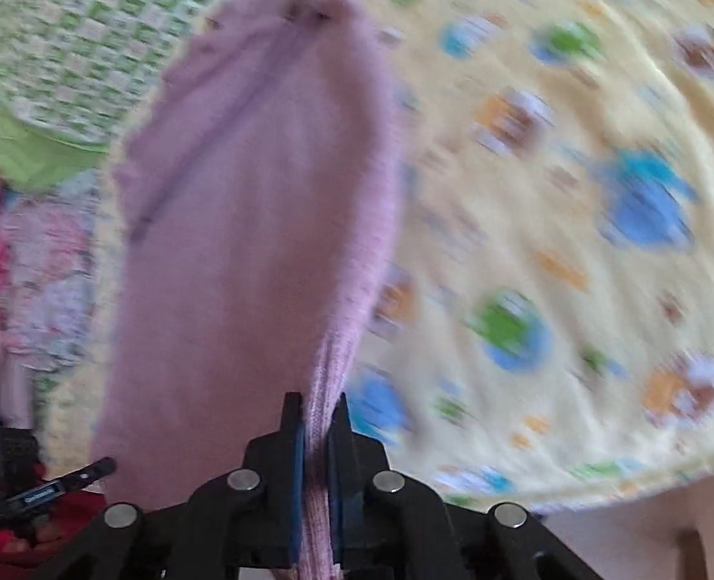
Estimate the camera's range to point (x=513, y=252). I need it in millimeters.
135
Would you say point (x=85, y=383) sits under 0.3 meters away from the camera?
No.
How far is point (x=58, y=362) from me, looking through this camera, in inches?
26.5
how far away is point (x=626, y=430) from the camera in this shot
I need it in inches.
4.0
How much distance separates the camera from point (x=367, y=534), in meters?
0.070
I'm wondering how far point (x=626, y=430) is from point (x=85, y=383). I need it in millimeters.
783
